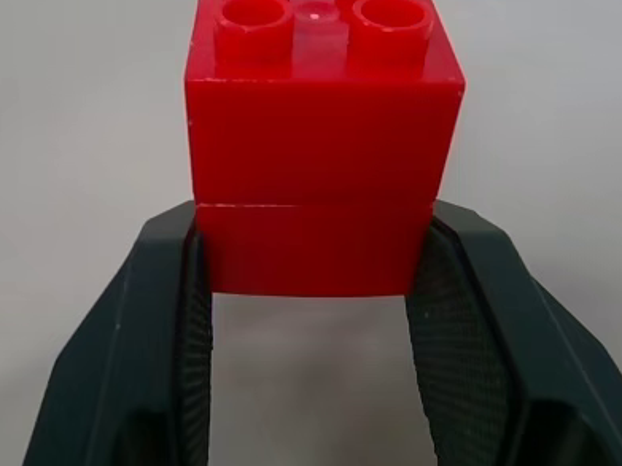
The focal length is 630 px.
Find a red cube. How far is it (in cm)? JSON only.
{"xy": [323, 78], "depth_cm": 7.1}
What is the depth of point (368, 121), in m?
0.073
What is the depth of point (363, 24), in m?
0.071
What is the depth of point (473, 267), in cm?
7.0
